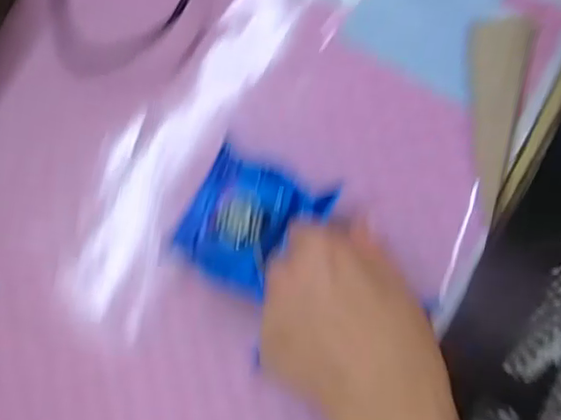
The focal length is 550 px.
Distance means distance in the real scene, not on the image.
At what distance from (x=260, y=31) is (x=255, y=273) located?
0.18 meters

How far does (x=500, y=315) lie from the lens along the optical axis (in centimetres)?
51.6

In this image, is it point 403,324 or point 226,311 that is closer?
point 403,324

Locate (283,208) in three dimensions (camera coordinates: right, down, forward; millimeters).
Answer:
(2, -1, 331)

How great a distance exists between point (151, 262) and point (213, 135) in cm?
9.7

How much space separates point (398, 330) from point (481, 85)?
205 millimetres

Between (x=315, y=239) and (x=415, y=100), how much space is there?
0.482 ft

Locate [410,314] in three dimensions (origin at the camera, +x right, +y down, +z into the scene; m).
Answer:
(0.059, 0.047, 0.250)

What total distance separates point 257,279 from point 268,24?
0.19 meters

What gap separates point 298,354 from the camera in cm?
24.4

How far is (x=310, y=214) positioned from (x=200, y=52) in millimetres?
153

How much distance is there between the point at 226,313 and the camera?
366 millimetres

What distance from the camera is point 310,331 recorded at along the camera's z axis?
0.801ft

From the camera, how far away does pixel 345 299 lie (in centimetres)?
24.8

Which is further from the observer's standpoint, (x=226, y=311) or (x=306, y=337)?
(x=226, y=311)

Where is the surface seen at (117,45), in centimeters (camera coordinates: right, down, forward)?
(-11.1, -11.2, 37.6)

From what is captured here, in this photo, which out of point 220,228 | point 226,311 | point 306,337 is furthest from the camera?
point 226,311

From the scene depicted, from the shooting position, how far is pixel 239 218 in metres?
0.33

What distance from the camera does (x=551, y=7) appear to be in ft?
1.26

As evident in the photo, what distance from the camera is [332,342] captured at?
24.0 centimetres

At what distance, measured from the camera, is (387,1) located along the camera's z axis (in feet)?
1.27

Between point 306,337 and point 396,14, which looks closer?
point 306,337

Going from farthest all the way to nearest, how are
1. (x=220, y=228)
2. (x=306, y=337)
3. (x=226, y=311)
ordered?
(x=226, y=311)
(x=220, y=228)
(x=306, y=337)
